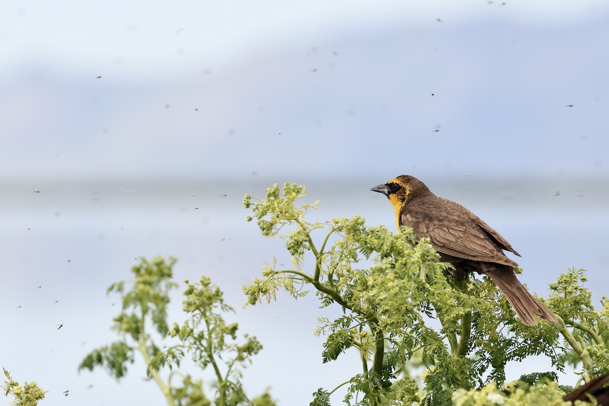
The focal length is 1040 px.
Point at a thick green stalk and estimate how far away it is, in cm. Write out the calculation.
Position in the image: (576, 348)
Edge pixels: (557, 316), (589, 381)
Apparent size = √((589 − 557)² + (381 − 316)²) = 72 px
Actual size ≈ 5.9 cm
Depth = focal length × actual size ÷ apparent size = 1040 × 5.9 ÷ 72 = 85.2 cm
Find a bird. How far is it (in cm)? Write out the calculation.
Position in the image: (462, 242)
Edge pixels: (390, 180), (556, 320)
Apparent size = √((556 − 390)² + (320 − 180)²) = 217 px
Actual size ≈ 22.8 cm
Depth = focal length × actual size ÷ apparent size = 1040 × 22.8 ÷ 217 = 109.3 cm
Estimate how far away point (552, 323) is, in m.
0.871
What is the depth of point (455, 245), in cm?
106.6
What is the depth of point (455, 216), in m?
1.115
